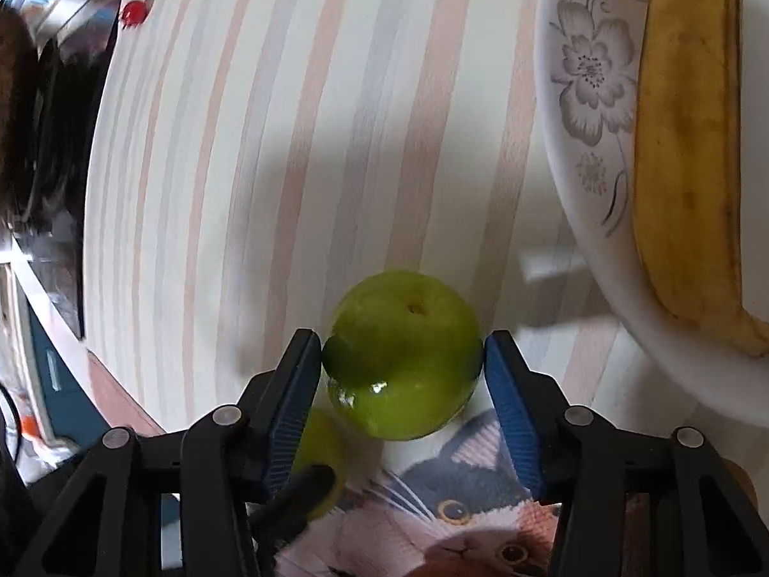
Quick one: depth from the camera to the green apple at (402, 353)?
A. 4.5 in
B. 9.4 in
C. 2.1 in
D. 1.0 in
A
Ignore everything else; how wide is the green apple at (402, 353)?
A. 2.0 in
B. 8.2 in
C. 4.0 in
A
